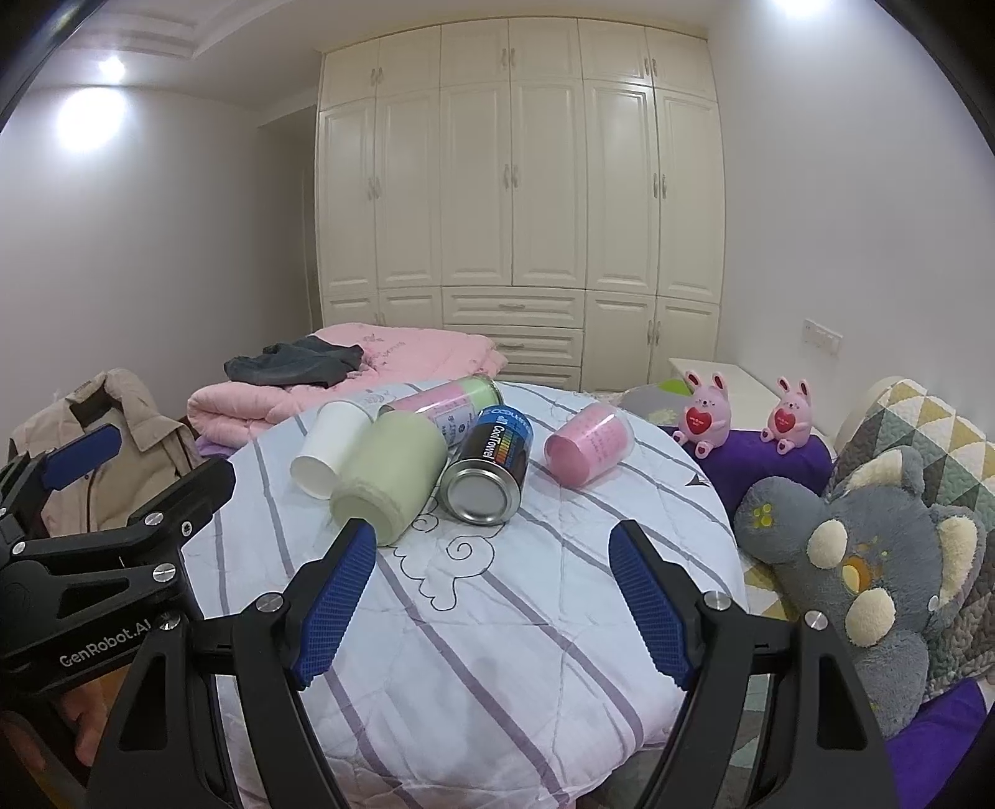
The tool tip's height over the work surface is 4.5 inches.
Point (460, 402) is 2.0 inches above the work surface.
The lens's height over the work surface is 8.0 inches.
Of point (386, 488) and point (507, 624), point (386, 488) is higher.
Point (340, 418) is 2.2 inches above the work surface.
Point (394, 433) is 2.5 inches above the work surface.
